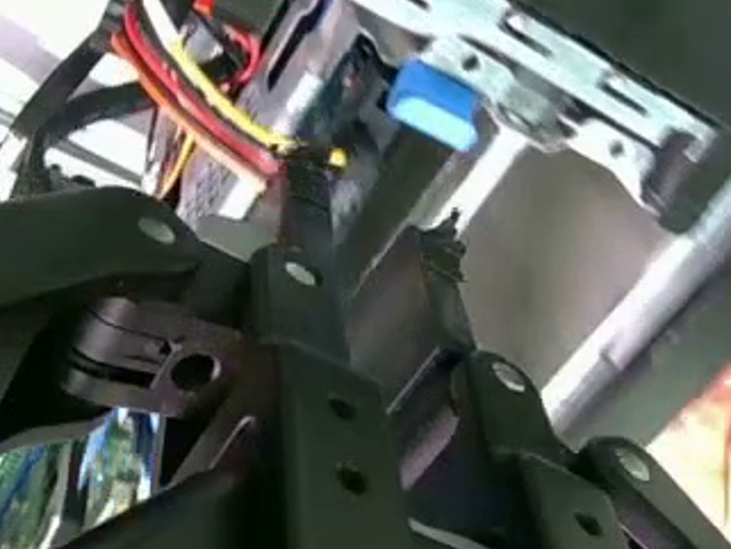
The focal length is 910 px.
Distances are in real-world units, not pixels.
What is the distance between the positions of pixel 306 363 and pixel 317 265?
0.097ft

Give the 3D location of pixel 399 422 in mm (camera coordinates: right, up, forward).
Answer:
(5, -21, 129)

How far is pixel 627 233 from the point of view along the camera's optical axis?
0.227 meters

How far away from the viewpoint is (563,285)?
9.59 inches

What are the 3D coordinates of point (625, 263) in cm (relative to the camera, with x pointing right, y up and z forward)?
(6.2, 0.3, 22.3)

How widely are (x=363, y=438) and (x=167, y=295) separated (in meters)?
0.031

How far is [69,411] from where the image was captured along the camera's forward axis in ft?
0.334

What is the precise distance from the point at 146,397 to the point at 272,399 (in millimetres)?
23

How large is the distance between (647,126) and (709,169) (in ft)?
0.056

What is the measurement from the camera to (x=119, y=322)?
99 mm

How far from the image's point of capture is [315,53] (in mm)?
181

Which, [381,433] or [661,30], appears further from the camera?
[661,30]

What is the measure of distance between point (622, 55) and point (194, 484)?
0.356 ft

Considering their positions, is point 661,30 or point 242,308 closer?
point 242,308

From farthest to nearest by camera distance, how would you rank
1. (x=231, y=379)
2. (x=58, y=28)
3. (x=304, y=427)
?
(x=58, y=28) → (x=231, y=379) → (x=304, y=427)

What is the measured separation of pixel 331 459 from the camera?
8.3cm

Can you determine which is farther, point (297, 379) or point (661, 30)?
point (661, 30)

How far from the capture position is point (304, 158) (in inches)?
6.28

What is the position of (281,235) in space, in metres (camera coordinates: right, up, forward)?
(-0.013, 0.006, 0.133)

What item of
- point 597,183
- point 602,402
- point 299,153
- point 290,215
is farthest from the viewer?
point 597,183

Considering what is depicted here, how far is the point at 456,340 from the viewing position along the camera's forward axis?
13.0 centimetres

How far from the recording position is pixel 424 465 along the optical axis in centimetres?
12.1
